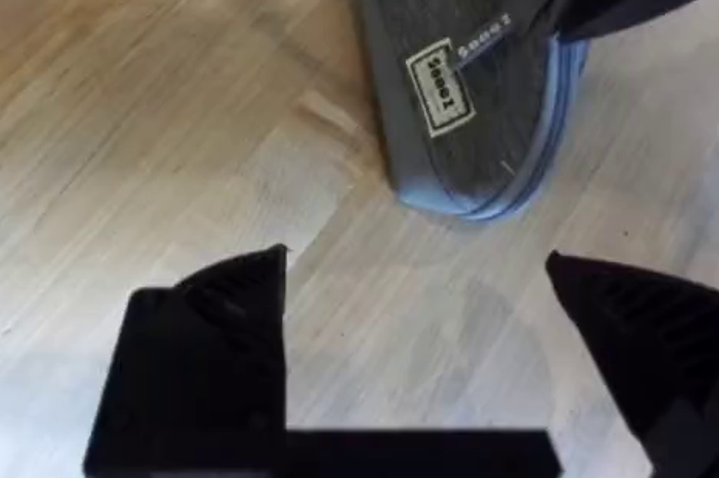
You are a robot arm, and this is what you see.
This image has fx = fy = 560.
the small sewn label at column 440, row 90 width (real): 0.7 inches
